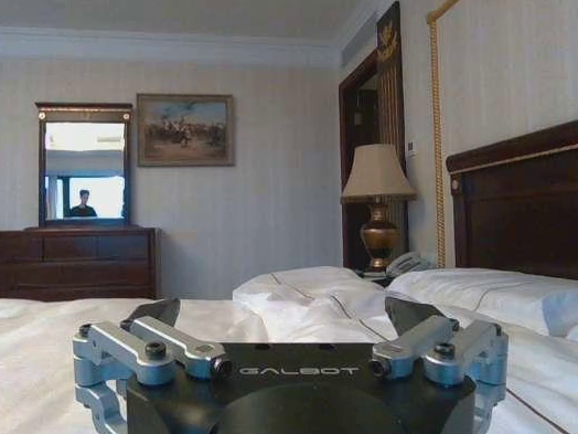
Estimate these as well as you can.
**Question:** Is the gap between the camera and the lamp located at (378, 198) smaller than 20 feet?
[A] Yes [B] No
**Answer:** A

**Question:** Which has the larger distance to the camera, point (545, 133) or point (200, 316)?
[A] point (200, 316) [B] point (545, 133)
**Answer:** B

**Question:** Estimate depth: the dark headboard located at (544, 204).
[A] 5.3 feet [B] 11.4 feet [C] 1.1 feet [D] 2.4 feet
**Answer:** A

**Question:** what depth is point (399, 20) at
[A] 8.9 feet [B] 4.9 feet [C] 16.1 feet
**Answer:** A

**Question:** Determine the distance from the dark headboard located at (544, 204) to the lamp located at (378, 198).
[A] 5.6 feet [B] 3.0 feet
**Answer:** B

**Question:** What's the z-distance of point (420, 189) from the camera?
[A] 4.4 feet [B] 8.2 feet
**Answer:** B

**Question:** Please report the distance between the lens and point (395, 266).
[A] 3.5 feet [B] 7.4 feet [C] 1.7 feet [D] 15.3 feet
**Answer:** B

